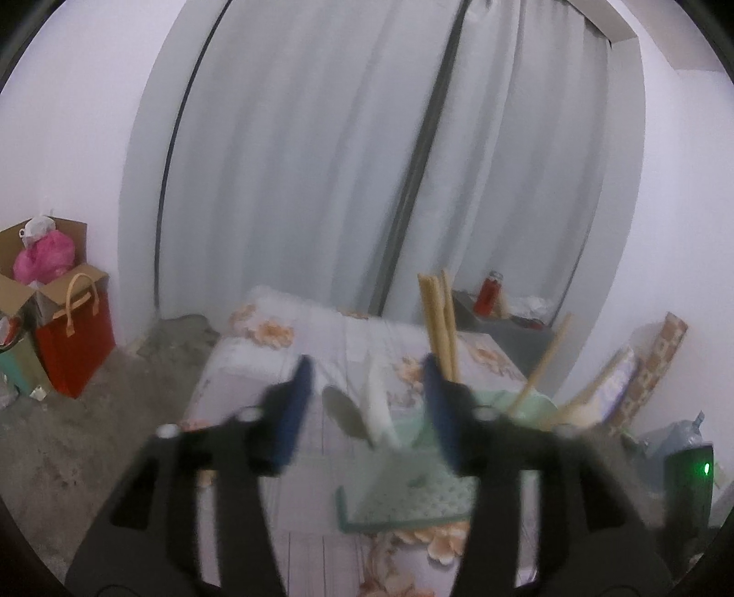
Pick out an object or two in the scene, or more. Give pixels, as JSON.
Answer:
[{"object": "red gift bag", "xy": [76, 349]}, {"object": "open cardboard box", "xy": [28, 276]}, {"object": "bare concrete floor", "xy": [92, 441]}]

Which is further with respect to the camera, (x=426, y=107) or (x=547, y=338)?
(x=547, y=338)

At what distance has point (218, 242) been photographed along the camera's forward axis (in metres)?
1.008

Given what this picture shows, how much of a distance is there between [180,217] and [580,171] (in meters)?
2.006

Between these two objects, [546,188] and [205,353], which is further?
[546,188]

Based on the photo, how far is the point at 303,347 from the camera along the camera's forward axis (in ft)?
1.452

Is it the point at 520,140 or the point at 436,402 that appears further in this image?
the point at 520,140

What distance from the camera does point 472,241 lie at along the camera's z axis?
1252mm

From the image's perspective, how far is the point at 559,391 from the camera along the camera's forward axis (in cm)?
120.4

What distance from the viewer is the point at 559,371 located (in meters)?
1.221

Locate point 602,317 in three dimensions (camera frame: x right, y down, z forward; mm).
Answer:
(1204, 131, 1081)

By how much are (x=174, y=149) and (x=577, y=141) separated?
197.4cm

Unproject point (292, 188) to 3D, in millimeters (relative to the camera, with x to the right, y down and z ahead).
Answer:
(-288, -389, 989)

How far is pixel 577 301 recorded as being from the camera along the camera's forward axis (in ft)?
3.969

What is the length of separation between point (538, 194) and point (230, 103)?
58.37 inches

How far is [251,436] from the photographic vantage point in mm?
68

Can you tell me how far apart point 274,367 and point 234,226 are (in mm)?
825

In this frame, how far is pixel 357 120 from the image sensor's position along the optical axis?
911 mm
